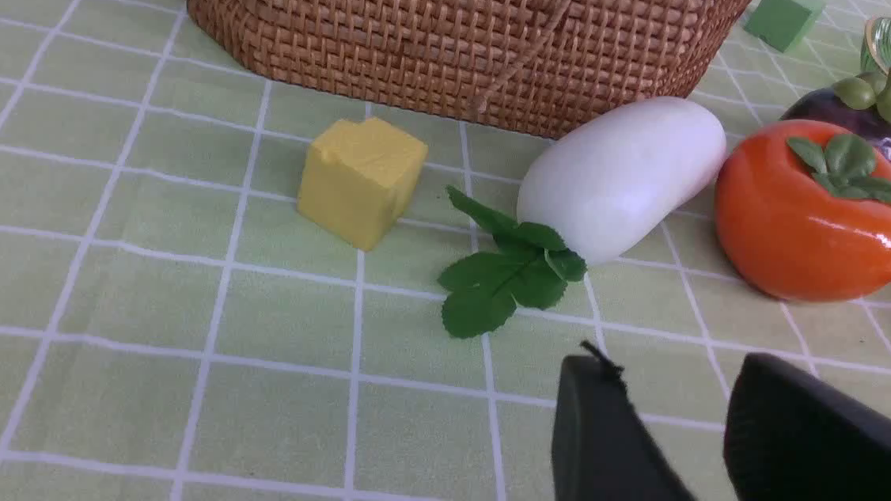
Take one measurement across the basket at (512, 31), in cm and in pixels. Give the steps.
Physical size: about 24.6 cm
Opposite edges: (209, 34), (727, 34)
Size in the image = 727 - 209 = 518 px
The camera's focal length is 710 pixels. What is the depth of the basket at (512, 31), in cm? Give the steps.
Distance from the camera = focal length * physical size / size in the image = 710 * 24.6 / 518 = 33.7 cm
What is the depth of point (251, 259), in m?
0.26
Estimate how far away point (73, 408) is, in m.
0.20
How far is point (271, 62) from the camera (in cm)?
32.7
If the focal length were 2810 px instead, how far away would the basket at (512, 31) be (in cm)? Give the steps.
Distance from the camera = focal length * physical size / size in the image = 2810 * 24.6 / 518 = 133.4 cm
